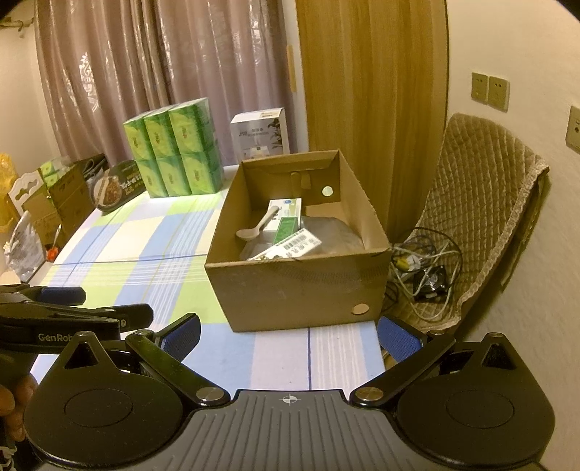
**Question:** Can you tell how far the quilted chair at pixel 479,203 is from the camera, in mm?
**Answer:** The depth is 579 mm.

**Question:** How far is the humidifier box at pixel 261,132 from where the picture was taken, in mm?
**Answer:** That's 659 mm.

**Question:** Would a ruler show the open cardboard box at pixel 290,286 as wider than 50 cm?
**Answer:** No.

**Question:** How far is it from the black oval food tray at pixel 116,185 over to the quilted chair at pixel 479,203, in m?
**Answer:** Approximately 1.060 m.

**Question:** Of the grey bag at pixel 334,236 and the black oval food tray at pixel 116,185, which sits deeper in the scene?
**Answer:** The black oval food tray.

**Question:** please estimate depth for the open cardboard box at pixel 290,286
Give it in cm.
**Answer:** The depth is 31.3 cm.

